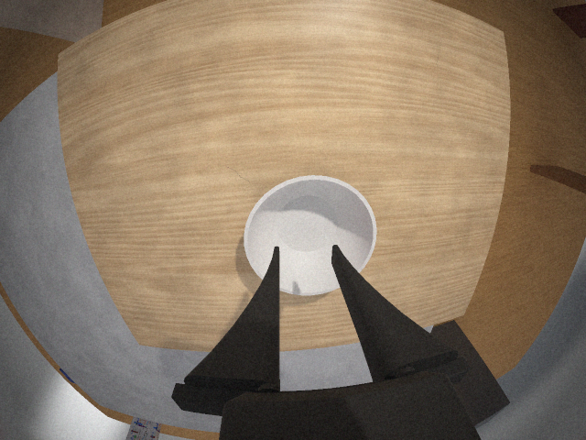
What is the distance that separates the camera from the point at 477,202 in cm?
21.9

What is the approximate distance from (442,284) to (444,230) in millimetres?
83

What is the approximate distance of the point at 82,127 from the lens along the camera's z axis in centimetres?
16.3

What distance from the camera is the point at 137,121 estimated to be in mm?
170

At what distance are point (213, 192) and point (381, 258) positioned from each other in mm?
179

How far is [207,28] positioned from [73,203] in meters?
0.235

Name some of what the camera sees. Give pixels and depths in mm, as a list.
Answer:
- bowl (309,232): 216 mm

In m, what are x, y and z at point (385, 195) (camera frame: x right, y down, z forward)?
(0.087, -0.023, 0.210)

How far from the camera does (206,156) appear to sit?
7.39 inches

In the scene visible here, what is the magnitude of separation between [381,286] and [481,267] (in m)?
0.165

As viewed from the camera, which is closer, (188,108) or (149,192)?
(188,108)

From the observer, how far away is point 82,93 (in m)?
0.149

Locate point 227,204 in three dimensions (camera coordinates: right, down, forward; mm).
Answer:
(-58, -13, 205)

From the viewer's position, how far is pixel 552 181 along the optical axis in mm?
1221

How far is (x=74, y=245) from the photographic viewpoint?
0.211 metres

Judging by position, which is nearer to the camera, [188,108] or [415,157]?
[188,108]

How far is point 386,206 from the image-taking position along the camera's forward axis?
0.704 ft
